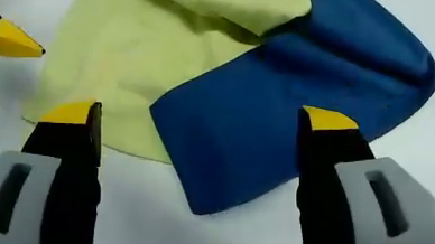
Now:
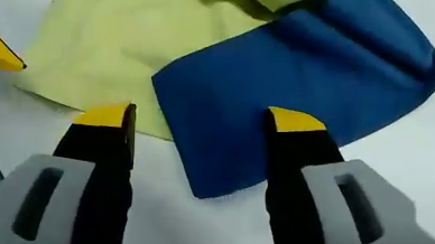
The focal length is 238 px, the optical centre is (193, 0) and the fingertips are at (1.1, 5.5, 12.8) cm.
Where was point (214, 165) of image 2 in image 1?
[211, 184]
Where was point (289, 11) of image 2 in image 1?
[275, 35]
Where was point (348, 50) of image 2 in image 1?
[338, 67]
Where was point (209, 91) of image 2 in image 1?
[201, 117]
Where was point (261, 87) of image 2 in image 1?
[252, 111]
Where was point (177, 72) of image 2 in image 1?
[172, 101]
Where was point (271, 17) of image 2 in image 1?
[258, 41]
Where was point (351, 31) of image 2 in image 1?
[339, 47]
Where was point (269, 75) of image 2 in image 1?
[259, 98]
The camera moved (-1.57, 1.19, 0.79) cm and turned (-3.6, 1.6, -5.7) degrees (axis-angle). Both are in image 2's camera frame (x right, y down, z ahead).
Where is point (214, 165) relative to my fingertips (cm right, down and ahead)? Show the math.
Same point in image 1: (211, 184)
Lens distortion: too large to triangulate
Depth by eye ≈ 10.6 cm
Right of the camera ≈ 1.1 cm
Down from the camera ≈ 9.0 cm
From the fingertips = (right, down, depth) − fingertips = (1.1, 9.0, 10.6) − (1.1, 5.5, 12.8) = (0.0, 3.5, -2.2) cm
Is that point where the fingertips would close? no
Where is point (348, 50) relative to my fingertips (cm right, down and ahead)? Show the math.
Same point in image 1: (338, 67)
Lens distortion: too large to triangulate
Depth by eye ≈ 13.6 cm
Right of the camera ≈ 10.6 cm
Down from the camera ≈ 3.5 cm
From the fingertips = (right, down, depth) − fingertips = (10.6, 3.5, 13.6) − (1.1, 5.5, 12.8) = (9.5, -2.0, 0.8) cm
Is that point where the fingertips would close? no
